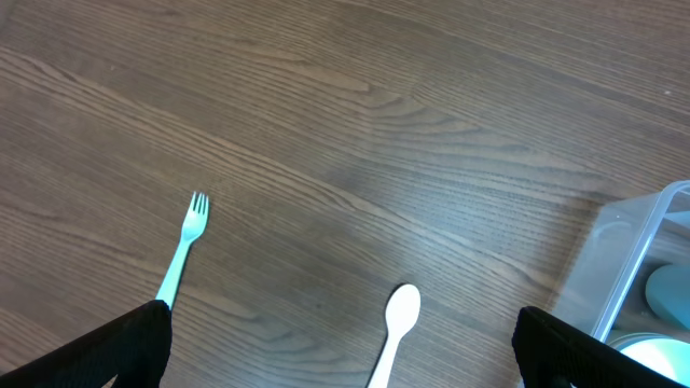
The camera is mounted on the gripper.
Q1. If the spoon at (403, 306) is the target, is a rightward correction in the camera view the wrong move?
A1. no

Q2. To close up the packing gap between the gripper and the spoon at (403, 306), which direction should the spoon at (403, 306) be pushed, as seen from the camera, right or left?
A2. left

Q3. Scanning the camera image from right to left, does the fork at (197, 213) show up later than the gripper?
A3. yes

